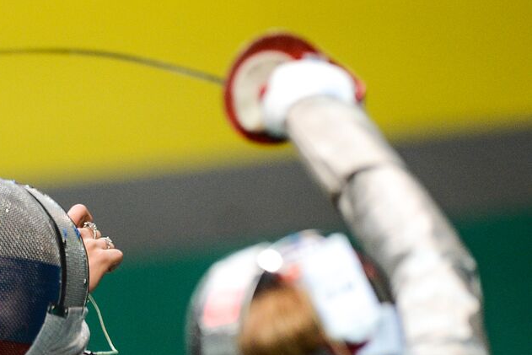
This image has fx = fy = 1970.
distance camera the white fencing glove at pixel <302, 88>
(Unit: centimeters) 246
